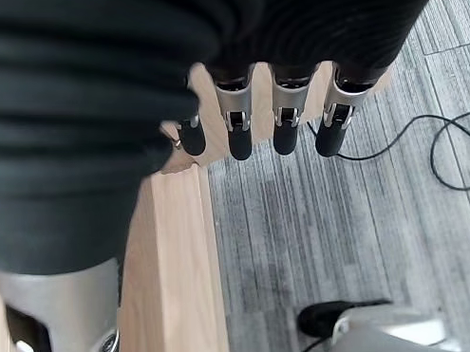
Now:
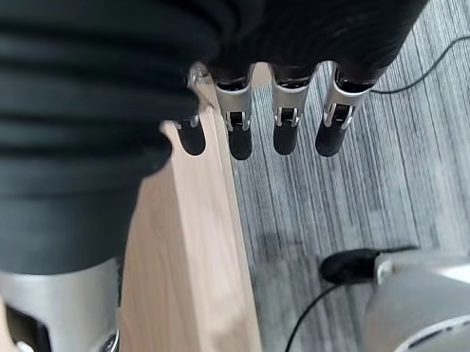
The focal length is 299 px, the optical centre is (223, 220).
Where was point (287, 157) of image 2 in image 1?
[266, 212]
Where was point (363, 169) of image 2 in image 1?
[337, 225]
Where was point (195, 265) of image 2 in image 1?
[171, 314]
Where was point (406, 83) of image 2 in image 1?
[373, 151]
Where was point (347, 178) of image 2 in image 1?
[322, 233]
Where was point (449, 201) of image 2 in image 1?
[417, 259]
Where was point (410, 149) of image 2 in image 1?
[379, 209]
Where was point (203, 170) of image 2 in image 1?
[186, 218]
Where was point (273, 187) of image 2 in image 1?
[253, 238]
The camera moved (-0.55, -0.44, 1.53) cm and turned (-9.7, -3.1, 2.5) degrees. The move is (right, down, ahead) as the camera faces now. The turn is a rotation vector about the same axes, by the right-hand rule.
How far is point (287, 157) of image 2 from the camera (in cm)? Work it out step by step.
Same point in image 1: (266, 212)
Lens distortion: small
Without the rotation = (266, 212) rotated by (9.7, 3.1, -2.5) degrees = (282, 158)
Shift in x = 282 - 287 = -5 px, too small to triangulate
Depth ≈ 63.5 cm
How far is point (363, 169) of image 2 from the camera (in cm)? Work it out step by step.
Same point in image 1: (337, 225)
Lens distortion: small
Without the rotation = (337, 225) rotated by (9.7, 3.1, -2.5) degrees = (357, 168)
Shift in x = 357 - 363 = -6 px, too small to triangulate
Depth ≈ 58.8 cm
